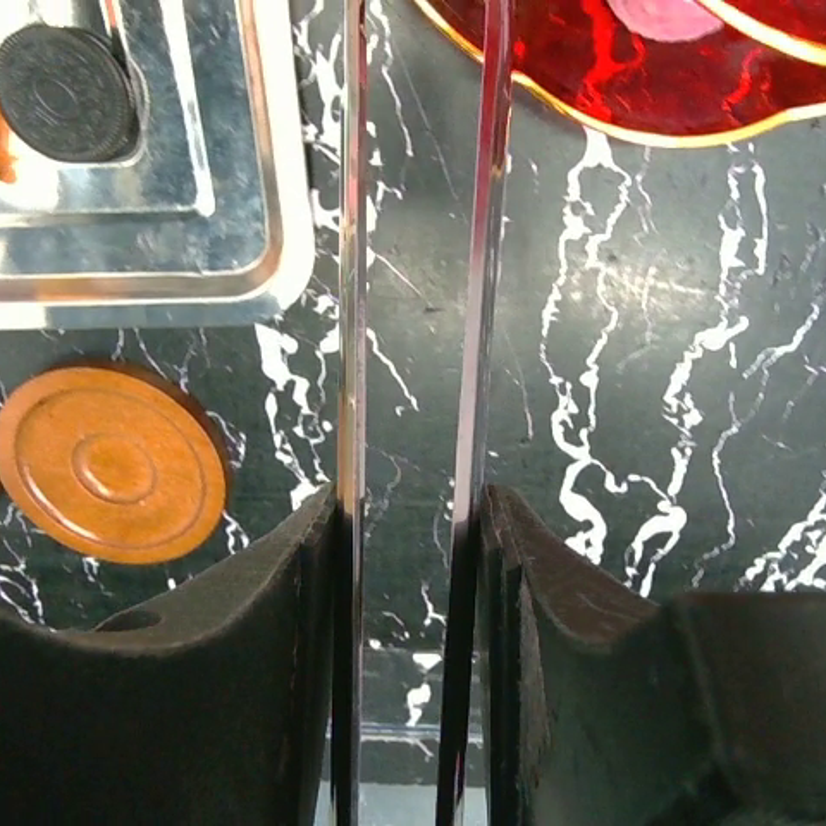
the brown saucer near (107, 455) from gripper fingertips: 232 millimetres
